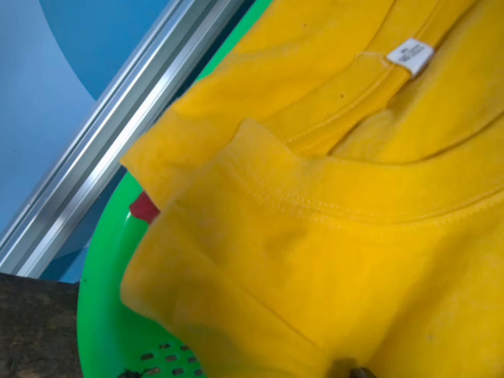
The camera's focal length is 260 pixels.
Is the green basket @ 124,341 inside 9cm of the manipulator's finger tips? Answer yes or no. Yes.
